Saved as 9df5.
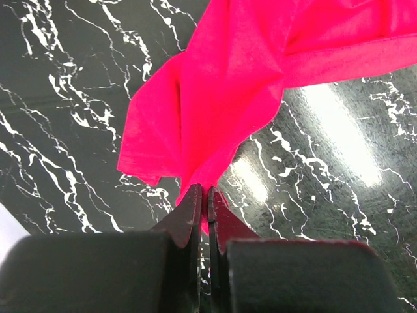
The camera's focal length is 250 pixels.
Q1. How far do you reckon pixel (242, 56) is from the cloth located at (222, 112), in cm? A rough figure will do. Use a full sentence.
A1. From pixel (242, 56) to the cloth located at (222, 112) it is 6 centimetres.

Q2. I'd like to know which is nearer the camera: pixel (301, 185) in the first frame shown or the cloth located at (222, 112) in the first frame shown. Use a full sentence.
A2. Of the cloth located at (222, 112) in the first frame shown and pixel (301, 185) in the first frame shown, the one nearer the lens is the cloth located at (222, 112) in the first frame shown.

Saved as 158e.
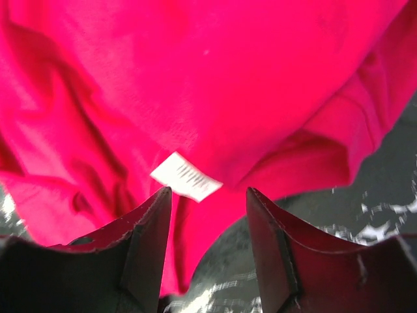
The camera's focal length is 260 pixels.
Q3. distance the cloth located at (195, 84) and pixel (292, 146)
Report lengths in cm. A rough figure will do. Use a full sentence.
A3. A straight line from the cloth located at (195, 84) to pixel (292, 146) would be 7 centimetres long.

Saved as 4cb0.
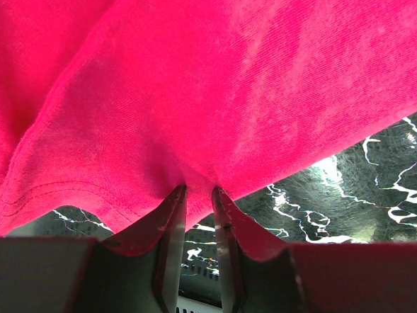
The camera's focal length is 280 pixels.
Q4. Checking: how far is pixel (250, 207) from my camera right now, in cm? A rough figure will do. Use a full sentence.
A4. The camera's distance to pixel (250, 207) comes out to 17 centimetres.

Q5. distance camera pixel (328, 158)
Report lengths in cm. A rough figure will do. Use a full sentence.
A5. Seen from the camera, pixel (328, 158) lies at a depth of 13 centimetres.

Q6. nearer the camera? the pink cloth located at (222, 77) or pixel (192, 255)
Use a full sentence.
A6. Weighing the pink cloth located at (222, 77) against pixel (192, 255) for camera distance, the nearer is the pink cloth located at (222, 77).

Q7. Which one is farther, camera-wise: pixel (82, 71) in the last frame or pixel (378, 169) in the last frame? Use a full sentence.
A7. Between pixel (82, 71) in the last frame and pixel (378, 169) in the last frame, the one lying at greater depth is pixel (378, 169) in the last frame.

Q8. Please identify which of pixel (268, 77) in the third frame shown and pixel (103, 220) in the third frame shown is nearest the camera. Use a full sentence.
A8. Of pixel (268, 77) in the third frame shown and pixel (103, 220) in the third frame shown, the camera is closer to pixel (268, 77) in the third frame shown.

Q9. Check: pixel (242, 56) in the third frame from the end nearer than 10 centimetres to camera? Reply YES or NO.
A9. NO

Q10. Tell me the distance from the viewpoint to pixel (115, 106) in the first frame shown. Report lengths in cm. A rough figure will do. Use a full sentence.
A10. Seen from the camera, pixel (115, 106) in the first frame shown lies at a depth of 32 centimetres.

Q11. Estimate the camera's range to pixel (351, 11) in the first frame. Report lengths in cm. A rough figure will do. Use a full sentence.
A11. The camera is separated from pixel (351, 11) in the first frame by 24 centimetres.

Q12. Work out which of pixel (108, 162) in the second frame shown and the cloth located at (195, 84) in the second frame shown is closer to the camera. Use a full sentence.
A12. Of pixel (108, 162) in the second frame shown and the cloth located at (195, 84) in the second frame shown, the lower depth value goes to the cloth located at (195, 84) in the second frame shown.

